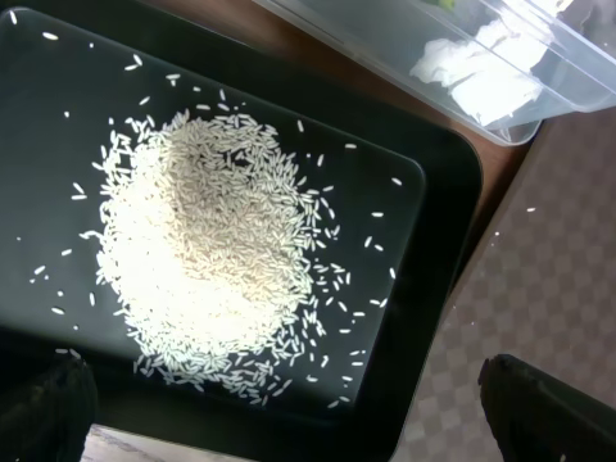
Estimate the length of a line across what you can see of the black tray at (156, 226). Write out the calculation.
Actual span ≈ 19.1 cm
Edge pixels: (112, 425), (200, 30)
Span in pixels = sqrt((200 - 112)^2 + (425 - 30)^2) = 405 px
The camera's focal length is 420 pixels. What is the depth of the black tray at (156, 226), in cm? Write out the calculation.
Distance = focal length * actual span / span in pixels = 420 * 19.1 / 405 = 19.8 cm
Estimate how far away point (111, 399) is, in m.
0.211
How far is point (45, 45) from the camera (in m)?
0.211
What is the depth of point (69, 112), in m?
0.214
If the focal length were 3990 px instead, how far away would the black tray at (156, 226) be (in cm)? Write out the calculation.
Distance = focal length * actual span / span in pixels = 3990 * 19.1 / 405 = 188.2 cm
